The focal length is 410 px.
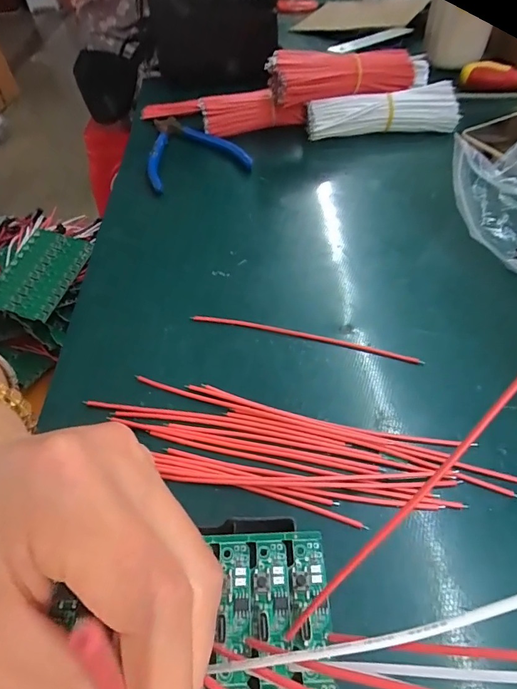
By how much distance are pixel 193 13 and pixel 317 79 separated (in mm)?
263

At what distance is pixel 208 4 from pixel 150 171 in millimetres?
268

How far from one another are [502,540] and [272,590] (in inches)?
4.21

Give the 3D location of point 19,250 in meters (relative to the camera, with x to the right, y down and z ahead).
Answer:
(-0.339, -0.132, 0.584)

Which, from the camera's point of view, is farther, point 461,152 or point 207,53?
point 207,53

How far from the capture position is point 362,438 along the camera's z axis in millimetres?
210

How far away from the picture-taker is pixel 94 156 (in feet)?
4.290

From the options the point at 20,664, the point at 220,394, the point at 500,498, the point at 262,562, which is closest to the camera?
the point at 20,664

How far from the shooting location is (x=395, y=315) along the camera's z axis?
0.881ft

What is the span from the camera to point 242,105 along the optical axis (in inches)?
16.33

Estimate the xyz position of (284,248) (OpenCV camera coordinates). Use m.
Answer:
(0.020, -0.075, 0.325)

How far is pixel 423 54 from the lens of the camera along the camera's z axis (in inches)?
17.78

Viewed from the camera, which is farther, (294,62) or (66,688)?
(294,62)

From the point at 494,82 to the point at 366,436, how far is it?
0.481 metres

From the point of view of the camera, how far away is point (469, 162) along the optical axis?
12.10 inches

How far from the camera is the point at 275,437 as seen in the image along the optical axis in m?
0.213

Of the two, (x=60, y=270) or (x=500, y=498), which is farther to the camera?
(x=60, y=270)

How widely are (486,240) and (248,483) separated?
0.255 metres

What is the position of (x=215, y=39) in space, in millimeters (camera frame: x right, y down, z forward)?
(-52, -373, 505)

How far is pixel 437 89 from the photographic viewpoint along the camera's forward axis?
1.330 feet

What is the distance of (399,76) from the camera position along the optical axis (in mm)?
424

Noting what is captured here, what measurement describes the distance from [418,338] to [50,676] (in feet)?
0.768

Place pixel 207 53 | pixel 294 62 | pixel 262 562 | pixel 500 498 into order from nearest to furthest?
pixel 262 562, pixel 500 498, pixel 294 62, pixel 207 53
